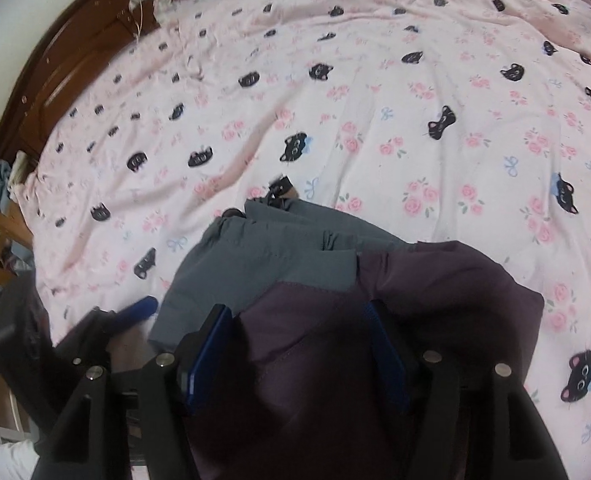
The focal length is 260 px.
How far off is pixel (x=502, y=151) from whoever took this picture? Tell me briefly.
Relative to the camera, pixel (x=502, y=151) sits at a depth of 5.5 inches.
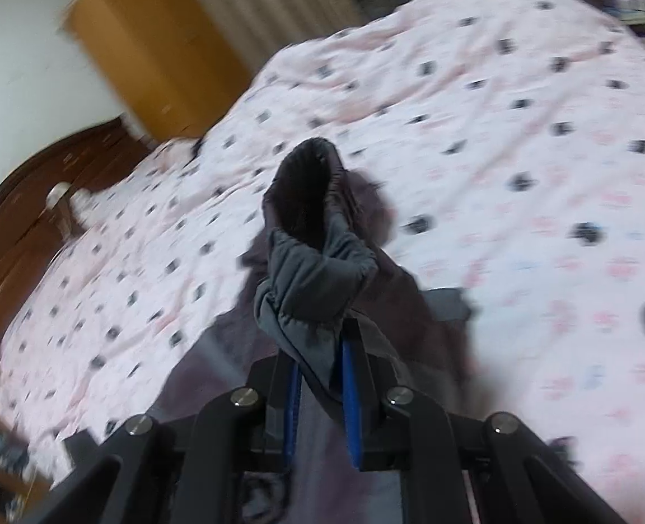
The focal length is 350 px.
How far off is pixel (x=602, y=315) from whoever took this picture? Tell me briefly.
Relative to the camera, pixel (x=602, y=315) sits at a depth of 8.0 inches.
